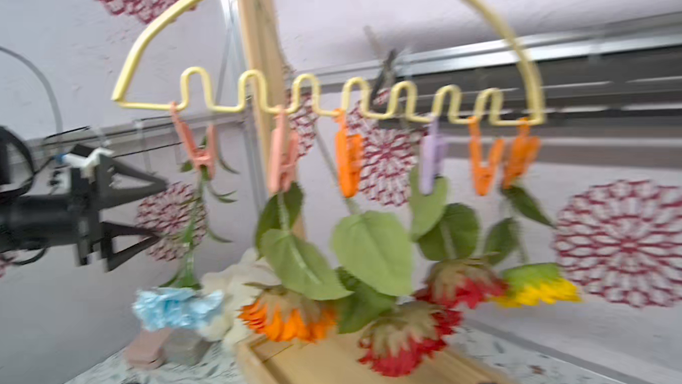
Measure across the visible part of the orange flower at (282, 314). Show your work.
Actual span ≈ 8.0 cm
Opposite edges: (252, 303), (326, 332)
Span in pixels = √((326 − 252)² + (332 − 303)²) = 79 px
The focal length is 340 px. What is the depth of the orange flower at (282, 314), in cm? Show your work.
Distance = focal length × actual span / span in pixels = 340 × 8.0 / 79 = 34.4 cm
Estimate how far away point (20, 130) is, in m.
0.560
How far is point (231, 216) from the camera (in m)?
0.895
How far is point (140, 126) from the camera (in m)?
0.671
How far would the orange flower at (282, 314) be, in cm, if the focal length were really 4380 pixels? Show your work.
Distance = focal length × actual span / span in pixels = 4380 × 8.0 / 79 = 443.5 cm
